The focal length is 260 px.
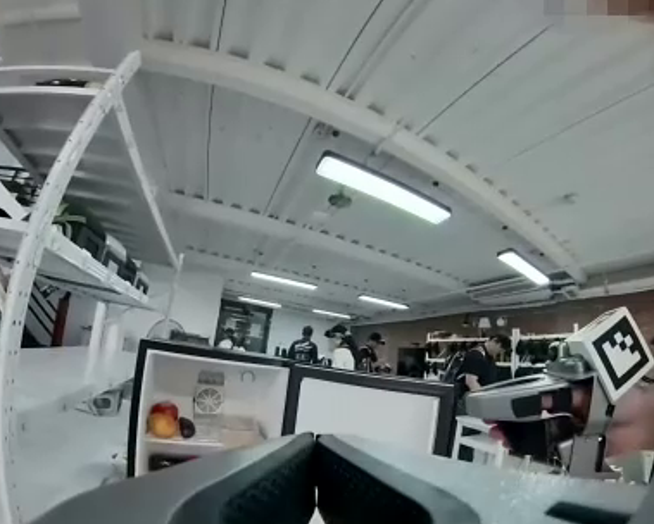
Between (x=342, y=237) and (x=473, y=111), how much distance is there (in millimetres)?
2358

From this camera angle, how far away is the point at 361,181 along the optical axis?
1.92 m

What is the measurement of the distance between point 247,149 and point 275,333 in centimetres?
346.7

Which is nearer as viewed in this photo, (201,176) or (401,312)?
(201,176)

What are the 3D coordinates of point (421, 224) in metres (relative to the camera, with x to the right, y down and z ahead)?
(1.123, -0.457, 3.061)

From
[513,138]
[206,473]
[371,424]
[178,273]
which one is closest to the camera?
[206,473]

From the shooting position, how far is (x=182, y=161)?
94.27 inches

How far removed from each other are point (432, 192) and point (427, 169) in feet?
1.98

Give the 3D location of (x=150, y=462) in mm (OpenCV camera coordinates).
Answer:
(-498, 550, 502)

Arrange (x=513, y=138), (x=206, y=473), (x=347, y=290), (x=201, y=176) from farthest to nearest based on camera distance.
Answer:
1. (x=347, y=290)
2. (x=201, y=176)
3. (x=513, y=138)
4. (x=206, y=473)

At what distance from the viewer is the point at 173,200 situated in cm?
291.9

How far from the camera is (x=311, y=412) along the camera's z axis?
578 millimetres

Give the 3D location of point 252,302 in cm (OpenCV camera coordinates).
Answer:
(-144.8, 77.1, 490.4)

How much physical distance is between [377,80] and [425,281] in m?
3.71

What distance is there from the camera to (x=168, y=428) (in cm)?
51.4

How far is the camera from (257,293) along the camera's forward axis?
481.4 cm

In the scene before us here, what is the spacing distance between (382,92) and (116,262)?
1.89 meters

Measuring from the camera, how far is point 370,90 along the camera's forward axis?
1.60 meters

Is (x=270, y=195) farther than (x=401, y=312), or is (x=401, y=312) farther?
(x=401, y=312)

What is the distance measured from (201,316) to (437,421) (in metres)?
5.36

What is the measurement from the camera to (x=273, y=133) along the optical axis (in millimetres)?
2050

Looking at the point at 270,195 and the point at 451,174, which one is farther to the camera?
the point at 270,195

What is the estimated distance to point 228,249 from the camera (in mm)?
4447
